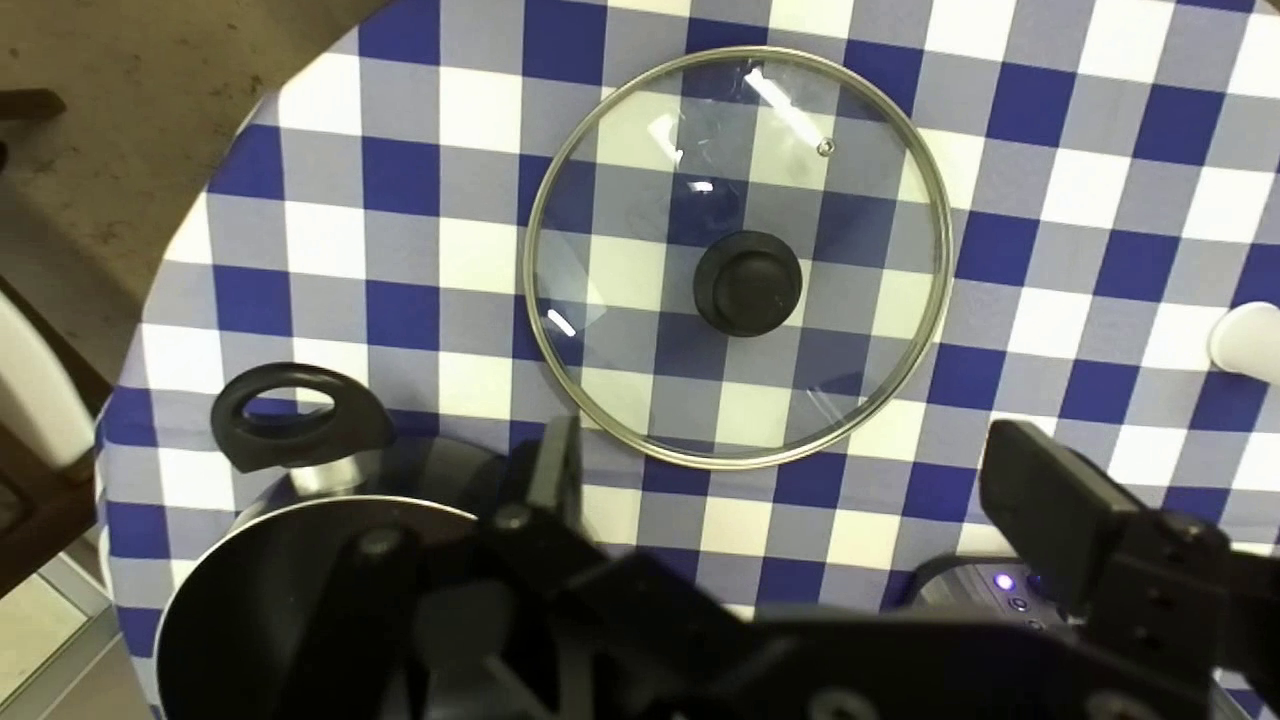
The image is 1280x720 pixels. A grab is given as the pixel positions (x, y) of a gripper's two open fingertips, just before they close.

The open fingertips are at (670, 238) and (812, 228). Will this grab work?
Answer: No

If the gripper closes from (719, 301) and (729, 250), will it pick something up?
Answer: No

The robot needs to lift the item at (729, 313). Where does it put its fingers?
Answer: [[684, 318], [802, 236]]

